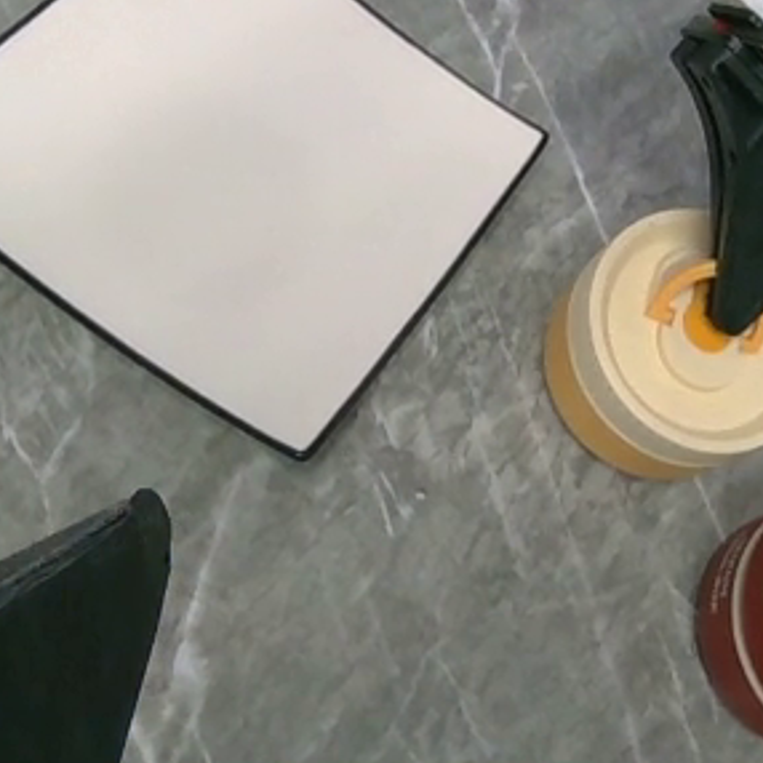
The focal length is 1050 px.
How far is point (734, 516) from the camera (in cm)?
52.2
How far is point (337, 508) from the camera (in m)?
0.453
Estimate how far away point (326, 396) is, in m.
0.443
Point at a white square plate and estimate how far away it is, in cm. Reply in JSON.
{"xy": [204, 145], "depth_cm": 46.7}
